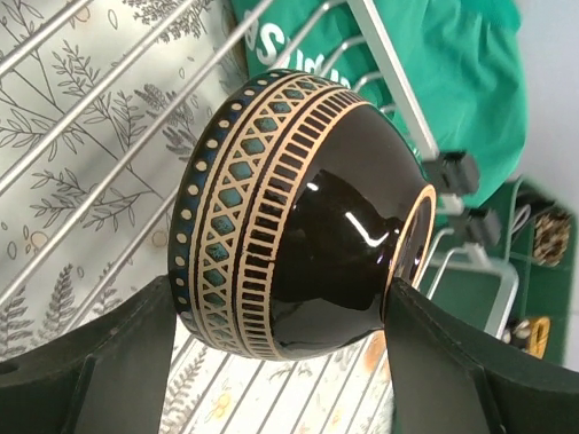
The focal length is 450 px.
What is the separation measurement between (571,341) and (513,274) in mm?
359

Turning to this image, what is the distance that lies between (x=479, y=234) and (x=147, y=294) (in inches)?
10.07

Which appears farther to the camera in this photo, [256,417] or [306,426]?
[306,426]

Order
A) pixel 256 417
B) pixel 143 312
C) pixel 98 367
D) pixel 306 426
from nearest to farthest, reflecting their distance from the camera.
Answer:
pixel 98 367 < pixel 143 312 < pixel 256 417 < pixel 306 426

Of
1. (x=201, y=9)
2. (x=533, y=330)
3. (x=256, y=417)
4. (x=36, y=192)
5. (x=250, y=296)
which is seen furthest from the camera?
(x=533, y=330)

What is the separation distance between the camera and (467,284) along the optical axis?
35.5 centimetres

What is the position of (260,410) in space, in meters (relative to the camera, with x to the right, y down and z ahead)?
(-0.018, 0.123, 0.282)

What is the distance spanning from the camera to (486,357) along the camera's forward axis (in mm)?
80

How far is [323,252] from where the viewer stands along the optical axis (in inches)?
4.98

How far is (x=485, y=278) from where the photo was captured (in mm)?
345

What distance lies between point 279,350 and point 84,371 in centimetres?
7.6

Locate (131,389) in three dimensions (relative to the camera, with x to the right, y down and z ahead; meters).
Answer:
(-0.034, 0.037, 0.094)

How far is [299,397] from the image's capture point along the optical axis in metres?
0.31

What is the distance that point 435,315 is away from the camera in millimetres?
105

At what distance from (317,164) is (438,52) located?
258 mm

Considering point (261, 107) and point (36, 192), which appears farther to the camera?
point (36, 192)

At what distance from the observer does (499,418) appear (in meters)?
0.06

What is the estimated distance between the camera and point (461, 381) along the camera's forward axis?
77 millimetres

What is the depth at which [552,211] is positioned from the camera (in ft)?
1.53

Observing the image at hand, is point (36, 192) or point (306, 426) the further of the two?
point (306, 426)

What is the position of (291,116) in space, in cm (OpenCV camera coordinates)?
(0.1, -2.9, 13.1)

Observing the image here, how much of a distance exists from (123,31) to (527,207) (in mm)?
354

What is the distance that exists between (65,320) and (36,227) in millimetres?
43
